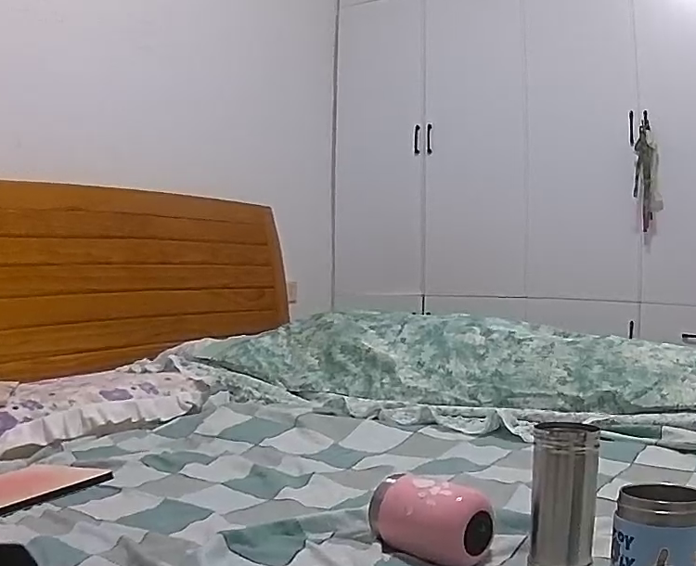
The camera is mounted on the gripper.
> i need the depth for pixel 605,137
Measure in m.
Roughly 2.378 m
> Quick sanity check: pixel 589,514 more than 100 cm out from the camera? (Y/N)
N
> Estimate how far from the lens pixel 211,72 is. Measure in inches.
Roughly 94.4 in
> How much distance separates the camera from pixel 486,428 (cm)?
Roughly 121.4 cm
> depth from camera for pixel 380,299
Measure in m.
Roughly 2.872 m
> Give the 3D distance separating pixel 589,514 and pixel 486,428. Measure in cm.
Roughly 63.1 cm
